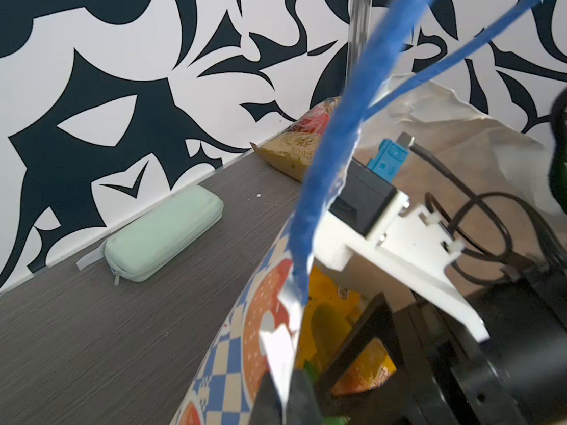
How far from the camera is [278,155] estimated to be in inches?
24.26

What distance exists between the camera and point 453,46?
0.681 metres

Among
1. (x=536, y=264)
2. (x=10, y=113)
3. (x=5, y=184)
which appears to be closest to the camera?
(x=536, y=264)

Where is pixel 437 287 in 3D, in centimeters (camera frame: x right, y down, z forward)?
(6.3, 2.8, 14.1)

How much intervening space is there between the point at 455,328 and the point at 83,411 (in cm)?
39.5

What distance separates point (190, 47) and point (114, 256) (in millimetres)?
332

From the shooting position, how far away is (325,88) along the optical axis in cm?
83.8

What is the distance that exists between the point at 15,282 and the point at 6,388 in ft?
0.591

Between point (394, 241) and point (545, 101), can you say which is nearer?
point (394, 241)

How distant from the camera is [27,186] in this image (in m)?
0.474

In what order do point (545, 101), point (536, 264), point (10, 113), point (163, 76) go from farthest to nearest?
point (545, 101)
point (163, 76)
point (10, 113)
point (536, 264)

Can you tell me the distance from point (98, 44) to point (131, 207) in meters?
0.250

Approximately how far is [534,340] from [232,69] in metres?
0.606

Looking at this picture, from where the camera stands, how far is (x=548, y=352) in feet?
0.448

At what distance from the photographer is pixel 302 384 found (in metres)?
0.086

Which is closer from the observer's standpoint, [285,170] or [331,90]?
[285,170]

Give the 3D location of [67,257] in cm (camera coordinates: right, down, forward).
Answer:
(-35.2, 6.7, 55.6)

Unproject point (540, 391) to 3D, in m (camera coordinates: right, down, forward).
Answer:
(0.100, 0.065, 0.137)

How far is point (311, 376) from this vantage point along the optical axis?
29.0 cm

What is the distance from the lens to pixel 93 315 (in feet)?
1.470

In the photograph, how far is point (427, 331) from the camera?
0.145 m

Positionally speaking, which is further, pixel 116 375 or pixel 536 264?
pixel 116 375

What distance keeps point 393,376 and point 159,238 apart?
0.417 meters
